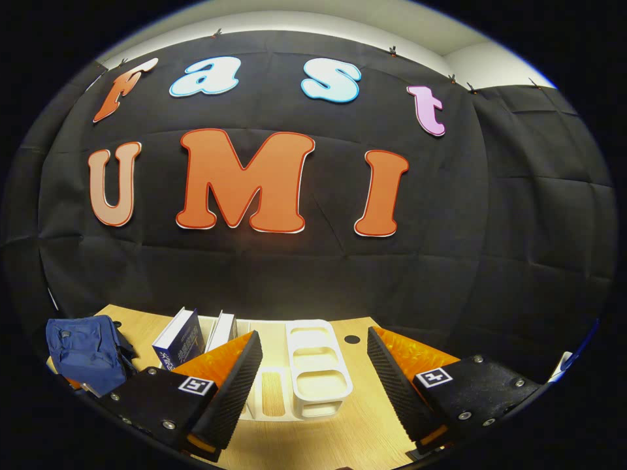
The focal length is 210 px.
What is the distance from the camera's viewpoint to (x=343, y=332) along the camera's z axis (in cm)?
65.7

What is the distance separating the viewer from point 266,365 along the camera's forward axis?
0.43 meters

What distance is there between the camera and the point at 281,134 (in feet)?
1.59

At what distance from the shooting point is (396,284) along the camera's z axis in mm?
716

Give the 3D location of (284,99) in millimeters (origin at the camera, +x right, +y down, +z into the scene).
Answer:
(-76, -434, 476)

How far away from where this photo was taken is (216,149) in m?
0.46

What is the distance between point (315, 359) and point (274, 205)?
41.6 cm

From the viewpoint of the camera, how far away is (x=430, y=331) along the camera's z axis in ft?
2.71

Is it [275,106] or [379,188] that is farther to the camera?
[379,188]

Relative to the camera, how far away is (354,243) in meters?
0.62

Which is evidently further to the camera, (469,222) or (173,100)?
(469,222)

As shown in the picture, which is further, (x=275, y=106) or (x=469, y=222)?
(x=469, y=222)

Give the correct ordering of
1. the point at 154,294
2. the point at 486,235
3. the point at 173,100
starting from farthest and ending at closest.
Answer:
1. the point at 486,235
2. the point at 154,294
3. the point at 173,100

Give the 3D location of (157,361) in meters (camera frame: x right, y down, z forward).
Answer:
(-0.415, 0.384, 0.347)

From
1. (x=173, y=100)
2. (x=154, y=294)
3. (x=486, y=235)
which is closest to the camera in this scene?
(x=173, y=100)

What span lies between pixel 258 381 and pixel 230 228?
45.4cm

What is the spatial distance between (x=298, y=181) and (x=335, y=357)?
0.46m

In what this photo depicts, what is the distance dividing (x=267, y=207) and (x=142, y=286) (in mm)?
545

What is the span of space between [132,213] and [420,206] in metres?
0.91

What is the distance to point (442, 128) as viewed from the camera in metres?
0.62

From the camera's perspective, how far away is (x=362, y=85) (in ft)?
1.71

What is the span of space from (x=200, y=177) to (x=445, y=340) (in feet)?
4.33

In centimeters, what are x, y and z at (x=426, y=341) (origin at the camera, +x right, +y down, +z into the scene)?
(58.2, 60.4, 83.6)
